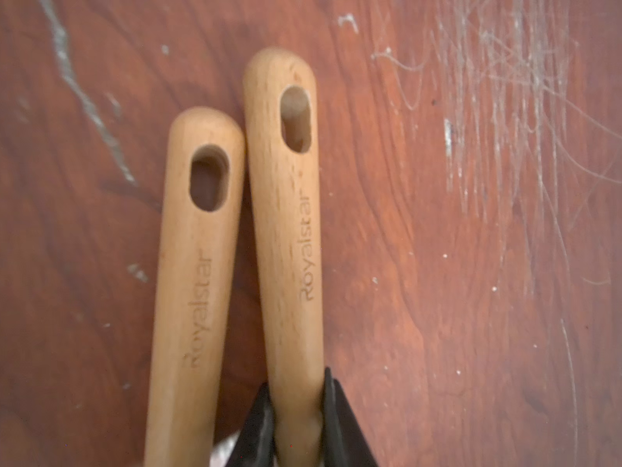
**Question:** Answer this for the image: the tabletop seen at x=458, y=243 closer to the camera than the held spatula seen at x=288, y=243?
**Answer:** no

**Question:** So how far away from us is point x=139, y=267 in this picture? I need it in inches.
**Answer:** 3.1 inches

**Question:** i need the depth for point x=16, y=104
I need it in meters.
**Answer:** 0.068 meters

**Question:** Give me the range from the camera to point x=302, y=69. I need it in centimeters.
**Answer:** 7.6 centimeters

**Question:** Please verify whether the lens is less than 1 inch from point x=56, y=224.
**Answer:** no

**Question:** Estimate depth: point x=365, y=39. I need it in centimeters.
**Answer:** 11.3 centimeters

